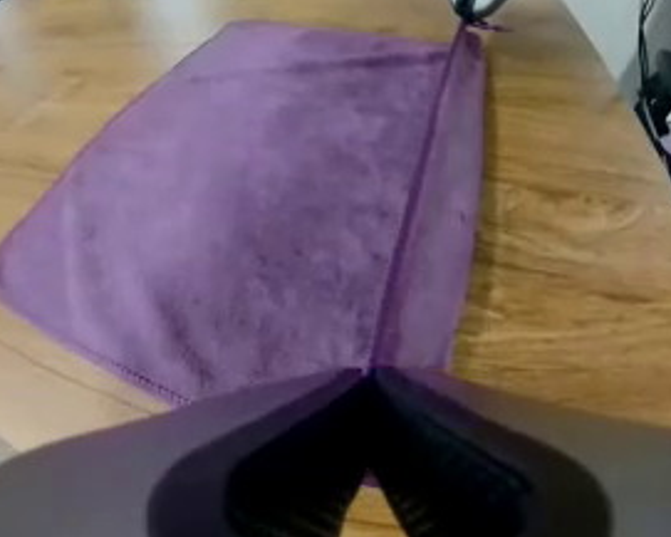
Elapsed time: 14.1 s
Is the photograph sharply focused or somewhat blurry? The photograph is somewhat blurry, with fine details appearing soft.
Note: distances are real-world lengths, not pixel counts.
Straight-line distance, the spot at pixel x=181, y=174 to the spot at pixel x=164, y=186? Close to 1.2 centimeters.
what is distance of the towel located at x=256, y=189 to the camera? It's about 19.0 centimeters away.
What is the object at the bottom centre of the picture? A robotic or hand-held gripper
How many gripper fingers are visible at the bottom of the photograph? Two gripper fingers are visible.
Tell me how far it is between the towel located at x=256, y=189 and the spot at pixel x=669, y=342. Just about 21.5 centimeters.
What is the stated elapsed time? The stated elapsed time is 14.1 seconds.
